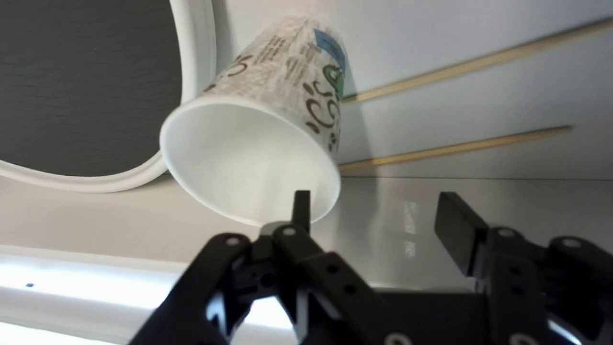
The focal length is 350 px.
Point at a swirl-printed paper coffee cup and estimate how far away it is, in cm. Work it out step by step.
Position in the image: (250, 137)
Edges: (247, 223), (255, 39)
Apparent span = sqrt((255 - 247)^2 + (223 - 39)^2) = 184 px
Real span: about 10.2 cm
Distance from the camera = focal length * real span / apparent span = 350 * 10.2 / 184 = 19.4 cm
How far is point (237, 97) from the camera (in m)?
0.14
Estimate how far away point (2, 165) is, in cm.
38.8
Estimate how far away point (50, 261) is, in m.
0.35
